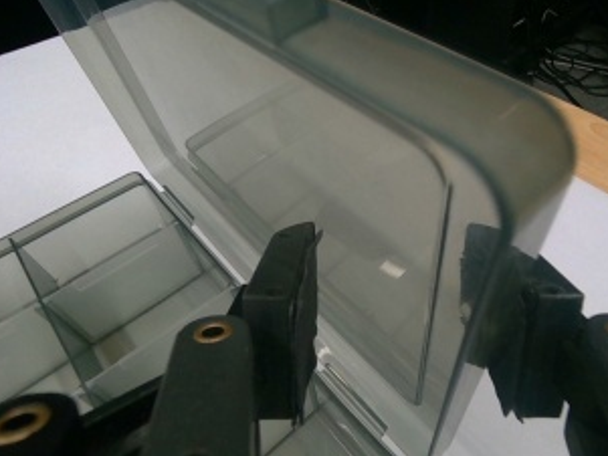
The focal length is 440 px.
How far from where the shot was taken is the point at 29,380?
0.692ft

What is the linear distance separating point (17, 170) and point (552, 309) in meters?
0.346

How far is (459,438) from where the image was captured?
0.174 metres

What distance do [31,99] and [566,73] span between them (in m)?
1.643

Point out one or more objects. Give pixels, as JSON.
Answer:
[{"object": "lid", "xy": [330, 170]}]

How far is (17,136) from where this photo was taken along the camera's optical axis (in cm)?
34.5

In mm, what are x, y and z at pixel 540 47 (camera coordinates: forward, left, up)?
(1489, -849, 651)

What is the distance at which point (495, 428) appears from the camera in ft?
0.570

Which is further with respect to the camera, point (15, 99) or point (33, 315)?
point (15, 99)

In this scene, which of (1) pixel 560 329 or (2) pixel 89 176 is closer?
(1) pixel 560 329

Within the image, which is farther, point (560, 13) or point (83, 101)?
point (560, 13)

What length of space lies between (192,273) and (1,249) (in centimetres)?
8.6

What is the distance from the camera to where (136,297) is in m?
0.223

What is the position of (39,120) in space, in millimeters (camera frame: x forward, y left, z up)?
(357, 199, 82)

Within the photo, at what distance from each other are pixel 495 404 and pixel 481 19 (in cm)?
151.2

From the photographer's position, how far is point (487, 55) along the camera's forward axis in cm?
142.9

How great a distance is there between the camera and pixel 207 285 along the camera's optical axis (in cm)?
23.7

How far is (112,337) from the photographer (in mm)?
224
